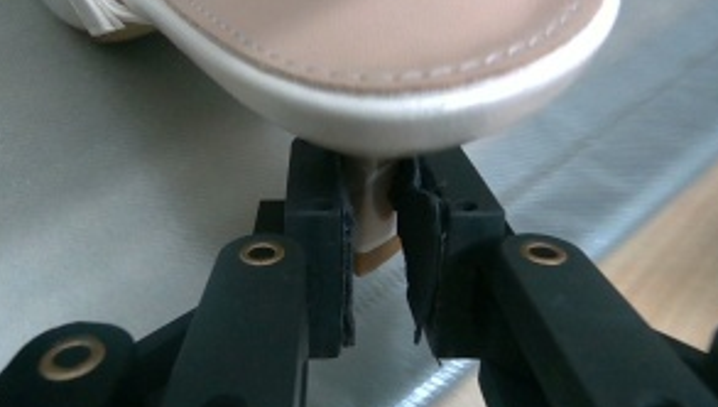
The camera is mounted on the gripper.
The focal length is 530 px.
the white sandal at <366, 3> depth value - 8 cm
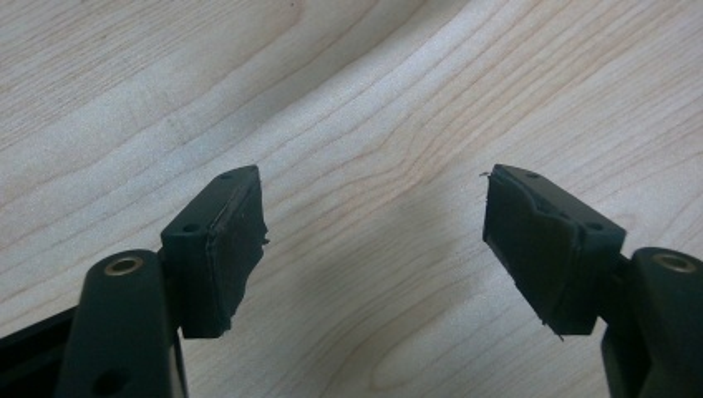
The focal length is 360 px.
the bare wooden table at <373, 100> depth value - 12 cm
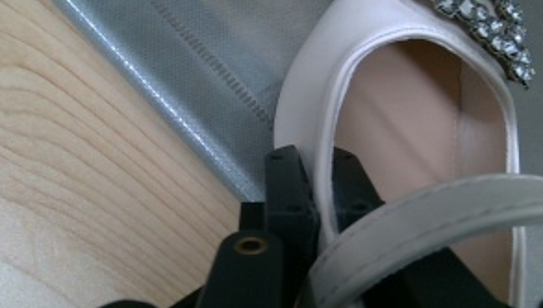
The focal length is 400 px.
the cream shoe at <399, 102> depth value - 16 cm
